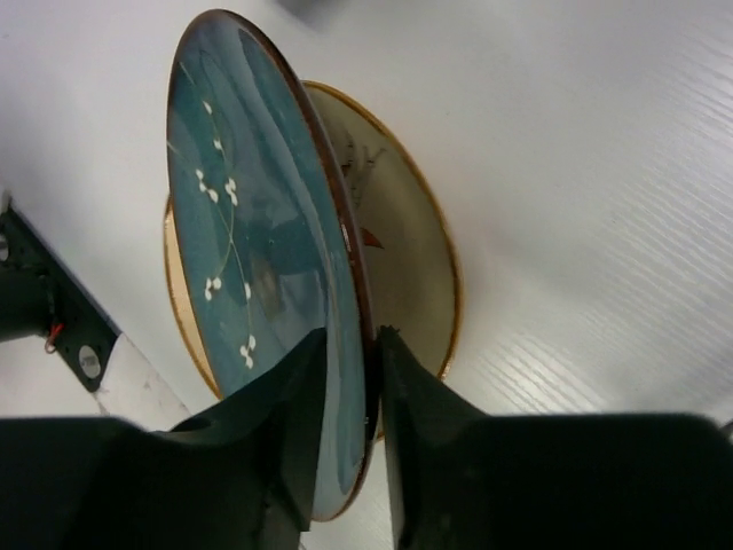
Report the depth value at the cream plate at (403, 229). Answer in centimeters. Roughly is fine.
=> It's about 22 cm away.
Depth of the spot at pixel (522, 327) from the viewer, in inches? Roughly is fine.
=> Maybe 8 in.
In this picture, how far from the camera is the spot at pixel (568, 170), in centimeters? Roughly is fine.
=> Around 19 cm.
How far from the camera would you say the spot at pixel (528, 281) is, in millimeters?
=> The depth is 200 mm.
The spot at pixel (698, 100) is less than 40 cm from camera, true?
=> Yes
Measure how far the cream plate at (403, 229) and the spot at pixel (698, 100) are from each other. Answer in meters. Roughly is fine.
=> Around 0.12 m.
